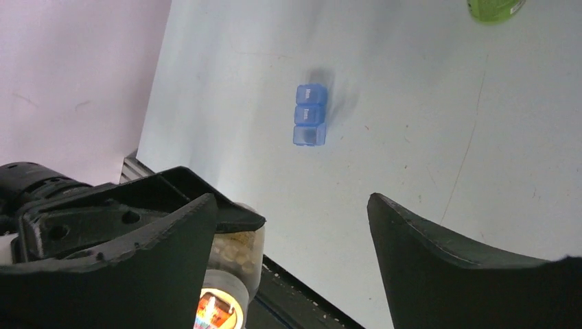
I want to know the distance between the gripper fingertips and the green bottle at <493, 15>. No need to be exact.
0.29 m

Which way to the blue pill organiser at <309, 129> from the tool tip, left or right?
right

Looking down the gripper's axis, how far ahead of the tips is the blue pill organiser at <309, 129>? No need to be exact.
0.22 m

